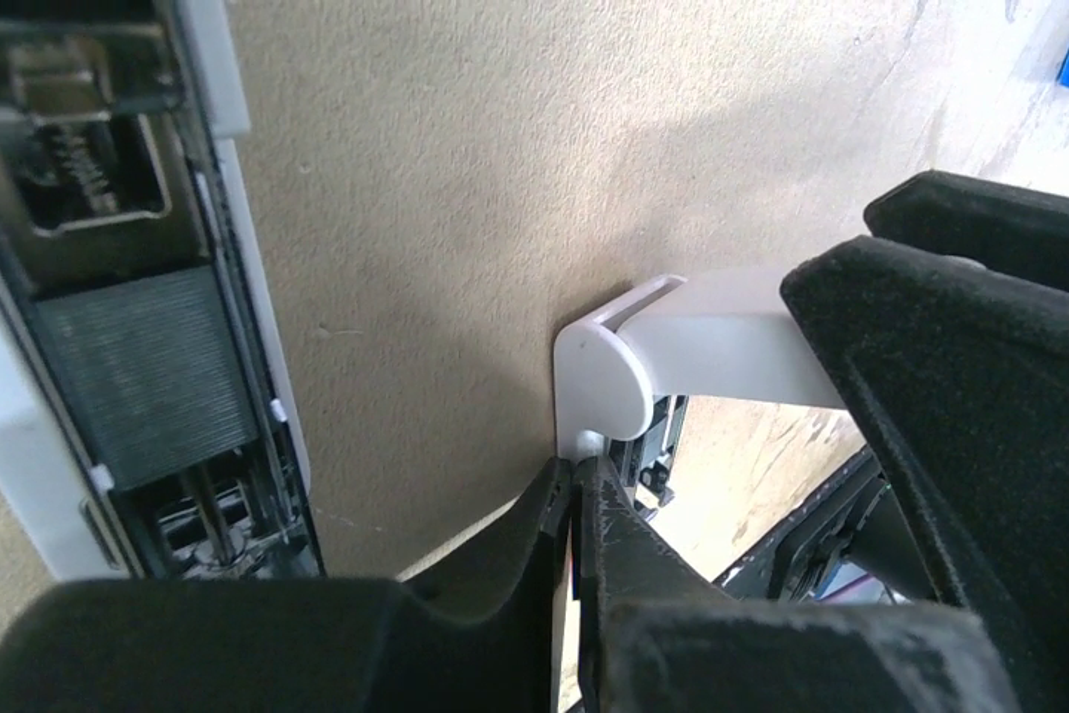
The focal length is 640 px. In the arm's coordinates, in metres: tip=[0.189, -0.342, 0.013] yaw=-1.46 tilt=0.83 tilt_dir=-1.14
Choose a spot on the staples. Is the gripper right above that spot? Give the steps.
Staples: at (123, 372)
Going straight down, the gripper lands at: (558, 453)
Error right in the picture: about -0.070 m
Error up in the picture: about 0.074 m
Picture right, in the arm's axes = (cos(yaw), sin(yaw)) = (cos(-1.46), sin(-1.46)) = (0.111, -0.994)
Picture up, in the arm's axes = (-sin(yaw), cos(yaw)) = (0.994, 0.111)
Move = error right * picture right + error up * picture up = -0.070 * (0.111, -0.994) + 0.074 * (0.994, 0.111) = (0.066, 0.078) m
New position = tip + move = (0.189, -0.342) + (0.066, 0.078) = (0.255, -0.264) m
Length of the move = sqrt(0.066^2 + 0.078^2) = 0.102 m
Lined up (within 0.02 m)? 0.102 >= 0.02, so no
